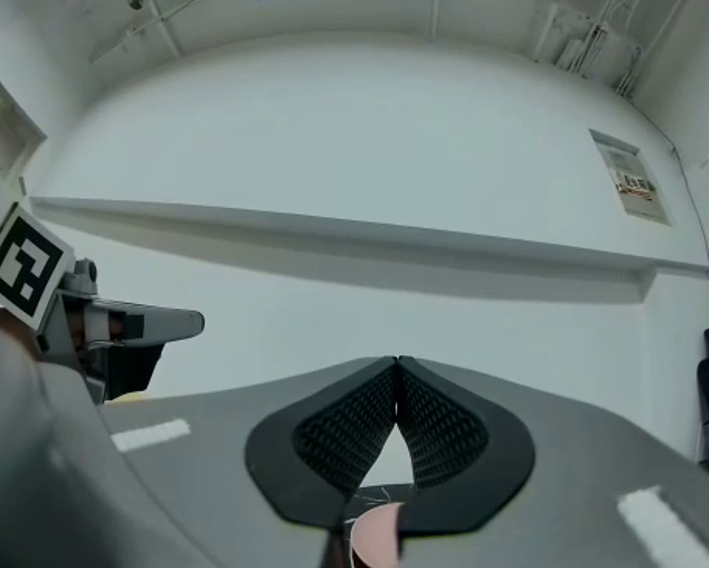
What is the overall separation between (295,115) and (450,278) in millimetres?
893

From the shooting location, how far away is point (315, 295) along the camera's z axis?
77.3 cm

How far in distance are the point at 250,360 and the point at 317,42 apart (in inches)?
70.23

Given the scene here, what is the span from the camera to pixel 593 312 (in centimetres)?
61.4

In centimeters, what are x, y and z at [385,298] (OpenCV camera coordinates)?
(9.8, 4.8, 74.4)

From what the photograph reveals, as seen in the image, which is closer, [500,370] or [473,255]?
[500,370]

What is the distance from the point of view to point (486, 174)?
63.7 cm

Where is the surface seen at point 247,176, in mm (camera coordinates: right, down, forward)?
(-388, -361, 747)

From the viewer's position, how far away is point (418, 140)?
706 millimetres

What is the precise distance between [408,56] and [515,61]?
2.498ft

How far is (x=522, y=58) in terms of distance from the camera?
84.2 cm

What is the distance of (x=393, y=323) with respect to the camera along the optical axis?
72.2cm

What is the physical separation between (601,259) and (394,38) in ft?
5.655

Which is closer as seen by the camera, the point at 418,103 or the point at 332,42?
the point at 418,103

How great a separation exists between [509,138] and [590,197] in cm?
40.4

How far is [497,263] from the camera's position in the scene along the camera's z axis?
2.361 ft

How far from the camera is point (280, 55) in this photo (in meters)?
1.025

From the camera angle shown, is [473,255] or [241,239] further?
[241,239]

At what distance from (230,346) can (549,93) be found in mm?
1928

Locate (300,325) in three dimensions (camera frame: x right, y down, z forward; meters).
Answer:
(-0.173, 0.131, 0.755)

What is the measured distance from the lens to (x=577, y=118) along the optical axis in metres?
0.665
